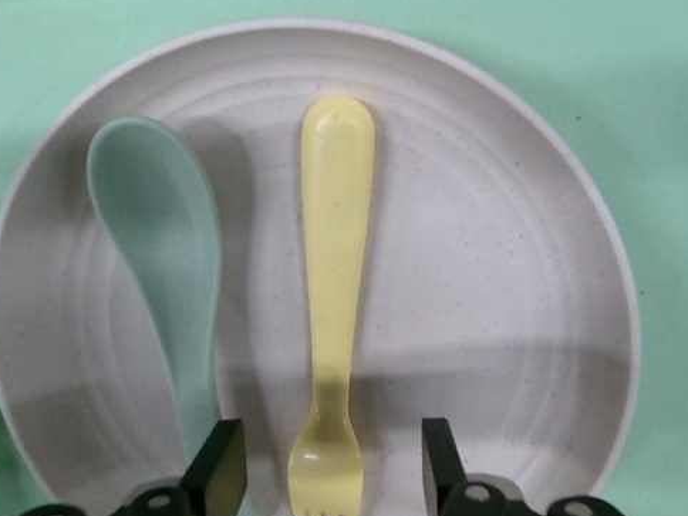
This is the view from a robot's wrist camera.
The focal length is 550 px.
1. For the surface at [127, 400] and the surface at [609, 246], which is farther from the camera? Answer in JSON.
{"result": "surface at [127, 400]"}
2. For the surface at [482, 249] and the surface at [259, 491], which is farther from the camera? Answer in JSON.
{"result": "surface at [259, 491]"}
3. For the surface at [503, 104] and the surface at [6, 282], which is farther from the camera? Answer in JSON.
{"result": "surface at [6, 282]"}
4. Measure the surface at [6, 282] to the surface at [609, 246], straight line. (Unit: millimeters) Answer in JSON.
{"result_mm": 178}
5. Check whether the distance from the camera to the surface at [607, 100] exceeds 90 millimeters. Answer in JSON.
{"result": true}
